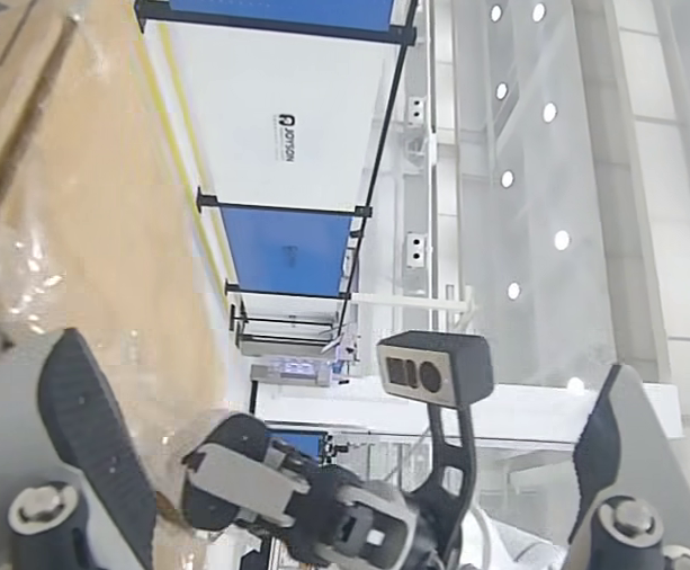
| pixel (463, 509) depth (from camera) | 31 cm. |
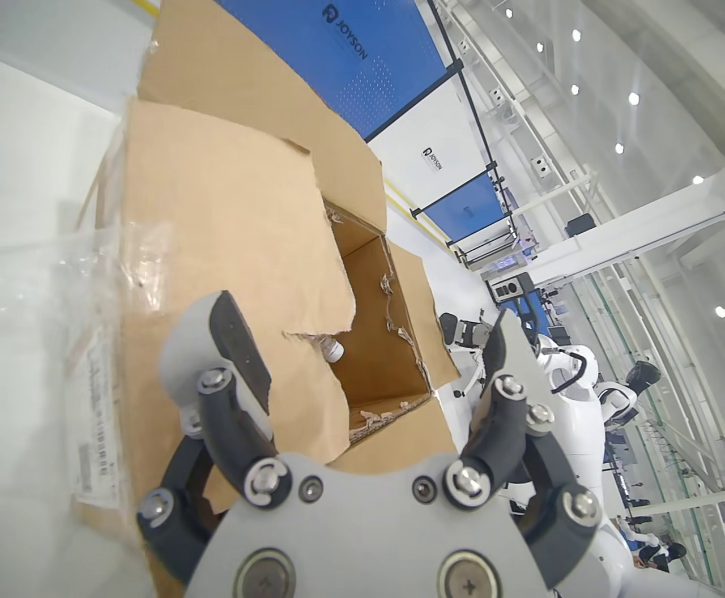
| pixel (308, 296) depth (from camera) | 21 cm. |
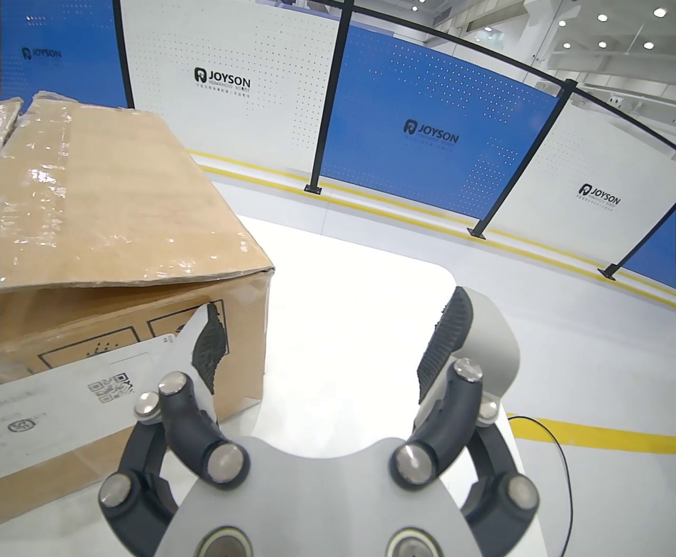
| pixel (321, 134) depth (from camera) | 187 cm. |
